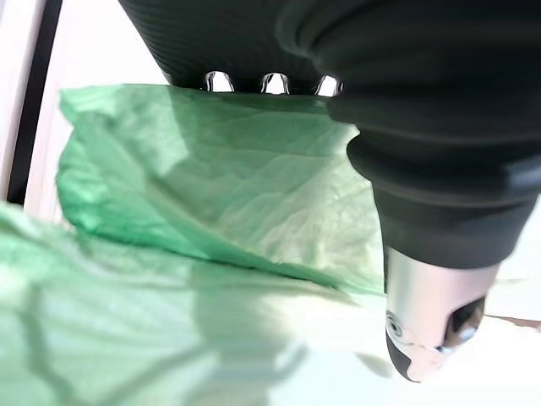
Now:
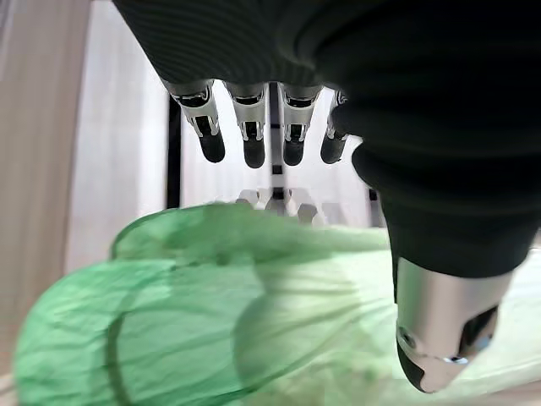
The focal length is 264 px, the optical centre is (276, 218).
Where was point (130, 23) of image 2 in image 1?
on the gripper
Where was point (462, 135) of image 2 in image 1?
on the gripper
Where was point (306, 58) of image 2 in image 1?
on the gripper
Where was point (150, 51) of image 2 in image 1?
on the gripper
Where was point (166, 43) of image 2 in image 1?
on the gripper
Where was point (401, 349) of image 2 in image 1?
on the gripper
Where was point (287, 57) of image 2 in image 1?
on the gripper
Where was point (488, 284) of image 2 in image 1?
on the gripper
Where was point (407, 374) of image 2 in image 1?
on the gripper
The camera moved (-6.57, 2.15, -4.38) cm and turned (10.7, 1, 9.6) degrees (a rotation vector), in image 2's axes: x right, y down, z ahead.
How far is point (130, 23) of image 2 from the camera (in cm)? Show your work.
In image 1: it moves with the camera, so can't triangulate
Estimated depth ≈ 6.8 cm
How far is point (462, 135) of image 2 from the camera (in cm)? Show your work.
In image 1: it moves with the camera, so can't triangulate
Estimated depth ≈ 5.0 cm
